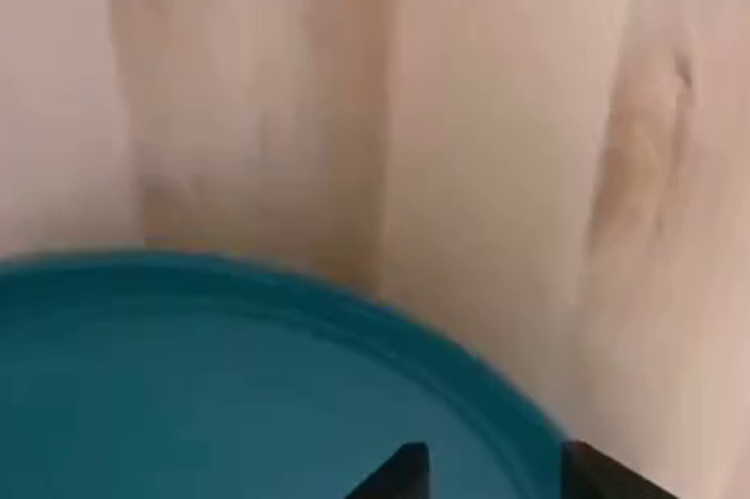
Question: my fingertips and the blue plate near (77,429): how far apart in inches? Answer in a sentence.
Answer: From the end effector fingertips to the blue plate it is 3.8 inches.

